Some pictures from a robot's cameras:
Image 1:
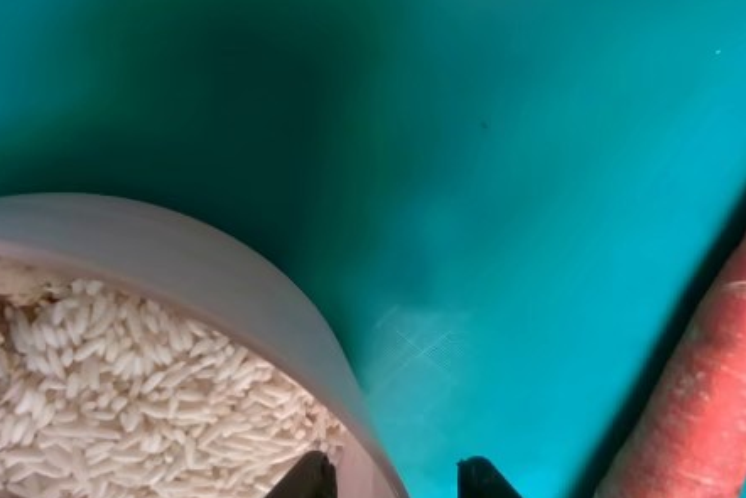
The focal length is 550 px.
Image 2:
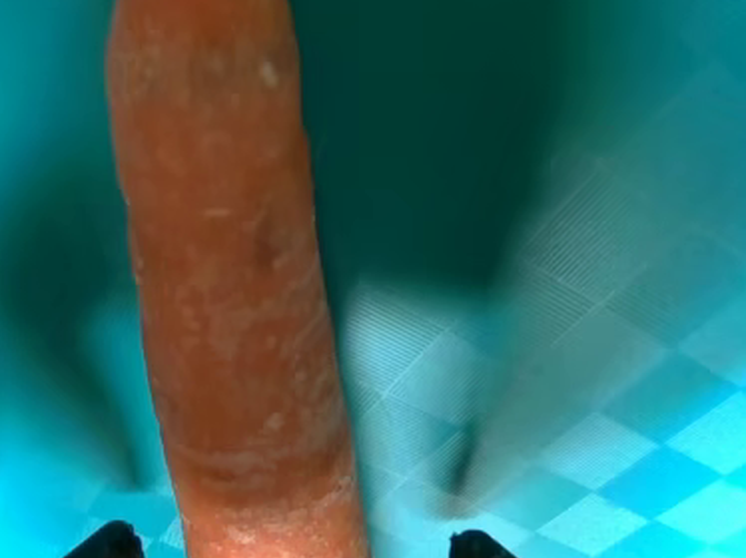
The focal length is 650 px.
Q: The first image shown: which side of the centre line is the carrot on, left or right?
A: right
